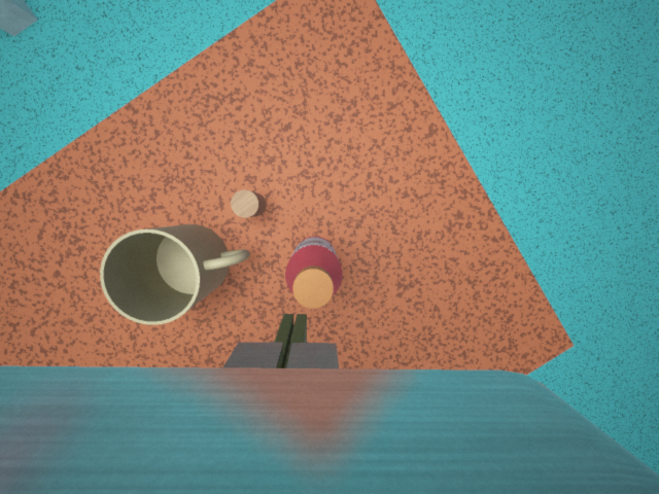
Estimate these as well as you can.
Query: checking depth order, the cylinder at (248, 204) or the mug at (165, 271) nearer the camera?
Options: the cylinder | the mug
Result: the cylinder
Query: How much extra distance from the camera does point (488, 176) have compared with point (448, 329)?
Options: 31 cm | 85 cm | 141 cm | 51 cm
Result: 85 cm
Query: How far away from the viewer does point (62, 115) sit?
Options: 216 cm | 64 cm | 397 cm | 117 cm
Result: 117 cm
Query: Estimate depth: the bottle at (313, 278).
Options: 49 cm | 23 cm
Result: 23 cm
